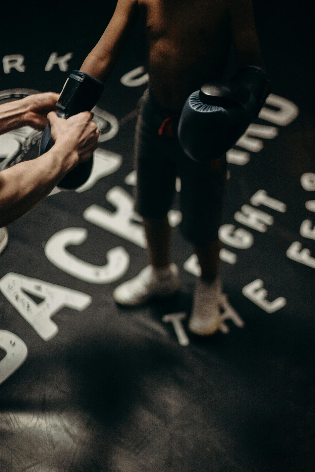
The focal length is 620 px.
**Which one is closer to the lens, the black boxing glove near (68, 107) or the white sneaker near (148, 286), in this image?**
The black boxing glove.

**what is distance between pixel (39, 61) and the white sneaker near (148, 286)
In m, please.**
0.74 meters.

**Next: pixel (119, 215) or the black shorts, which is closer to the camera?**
The black shorts.

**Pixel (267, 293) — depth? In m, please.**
1.79 meters.

